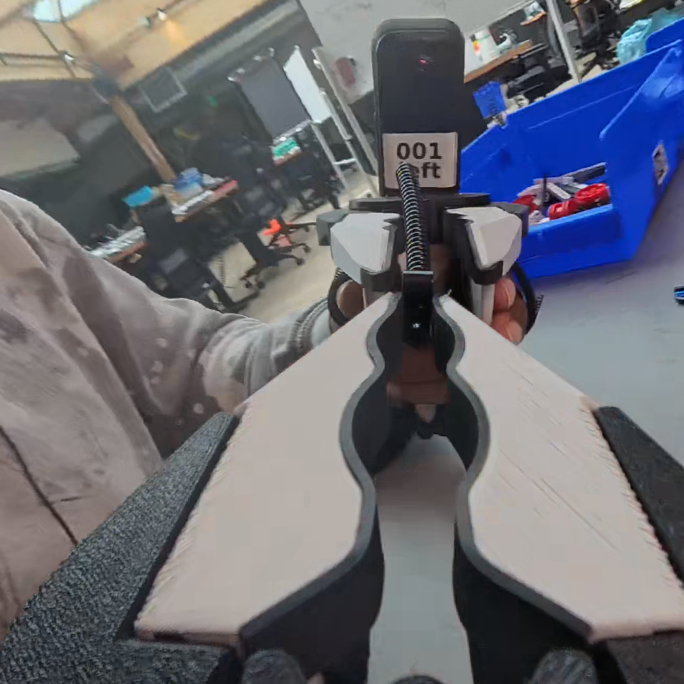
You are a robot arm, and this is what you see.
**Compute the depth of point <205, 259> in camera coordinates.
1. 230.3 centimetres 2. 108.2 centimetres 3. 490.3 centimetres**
3. 490.3 centimetres

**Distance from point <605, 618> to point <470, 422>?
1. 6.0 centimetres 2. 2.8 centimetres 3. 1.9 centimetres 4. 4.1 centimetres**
4. 4.1 centimetres

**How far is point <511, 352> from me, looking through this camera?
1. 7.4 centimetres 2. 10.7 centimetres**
2. 10.7 centimetres

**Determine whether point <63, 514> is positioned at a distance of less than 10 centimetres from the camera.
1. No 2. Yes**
1. No

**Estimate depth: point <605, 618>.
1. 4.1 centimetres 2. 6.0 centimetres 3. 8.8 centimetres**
2. 6.0 centimetres

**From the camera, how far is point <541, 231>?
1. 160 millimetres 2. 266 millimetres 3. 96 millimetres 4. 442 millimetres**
4. 442 millimetres

